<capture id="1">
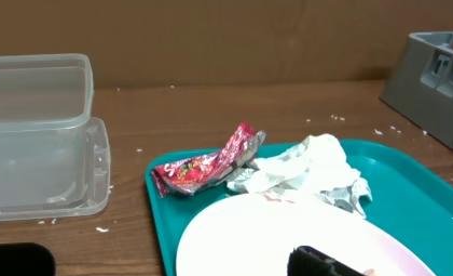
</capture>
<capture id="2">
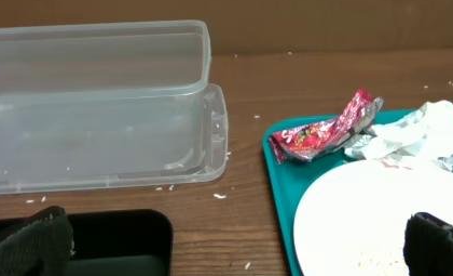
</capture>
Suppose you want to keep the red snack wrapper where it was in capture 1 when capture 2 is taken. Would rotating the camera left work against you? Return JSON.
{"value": "yes"}
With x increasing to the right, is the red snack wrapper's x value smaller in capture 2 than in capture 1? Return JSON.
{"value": "no"}
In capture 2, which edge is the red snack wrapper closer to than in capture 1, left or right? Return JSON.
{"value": "right"}
